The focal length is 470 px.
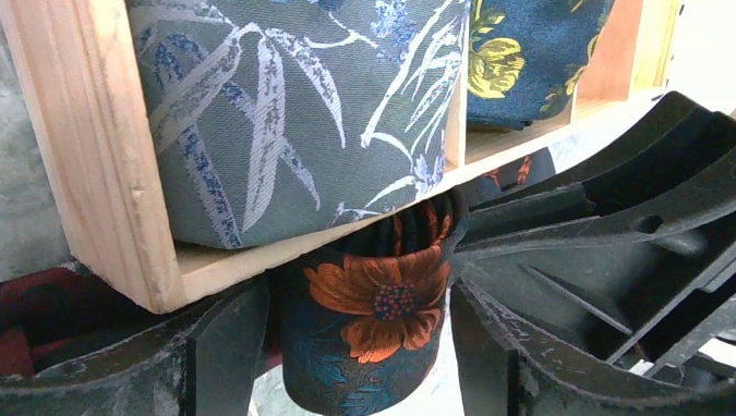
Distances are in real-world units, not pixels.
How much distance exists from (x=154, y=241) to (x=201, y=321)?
0.022 meters

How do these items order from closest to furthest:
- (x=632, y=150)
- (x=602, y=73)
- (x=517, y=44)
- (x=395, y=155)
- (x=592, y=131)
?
(x=395, y=155), (x=517, y=44), (x=632, y=150), (x=602, y=73), (x=592, y=131)

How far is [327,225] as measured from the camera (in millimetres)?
110

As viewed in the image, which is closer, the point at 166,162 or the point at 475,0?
the point at 166,162

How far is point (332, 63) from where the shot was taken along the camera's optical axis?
97 millimetres

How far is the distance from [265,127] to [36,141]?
63 mm

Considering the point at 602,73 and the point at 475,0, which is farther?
the point at 602,73

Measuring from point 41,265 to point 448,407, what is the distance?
0.270 meters

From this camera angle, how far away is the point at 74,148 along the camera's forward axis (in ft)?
0.316

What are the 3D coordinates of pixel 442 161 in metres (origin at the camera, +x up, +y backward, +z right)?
(0.015, -0.151, 0.024)

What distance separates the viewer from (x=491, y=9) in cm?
15.9

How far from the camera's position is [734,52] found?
0.548 m

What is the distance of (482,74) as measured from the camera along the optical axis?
17.1 cm

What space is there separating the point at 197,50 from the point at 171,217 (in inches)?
1.34

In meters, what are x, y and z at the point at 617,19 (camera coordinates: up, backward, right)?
(0.124, -0.310, 0.164)

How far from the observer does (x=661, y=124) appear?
0.620 feet

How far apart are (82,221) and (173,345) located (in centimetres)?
4.2

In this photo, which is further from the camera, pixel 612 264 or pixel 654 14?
pixel 654 14

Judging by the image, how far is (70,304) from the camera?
0.119 metres

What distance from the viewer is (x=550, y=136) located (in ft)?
0.743

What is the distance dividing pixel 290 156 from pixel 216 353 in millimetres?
46

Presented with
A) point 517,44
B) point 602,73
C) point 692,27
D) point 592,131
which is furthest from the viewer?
point 692,27

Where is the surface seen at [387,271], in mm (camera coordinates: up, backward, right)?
(-19, -136, 6)
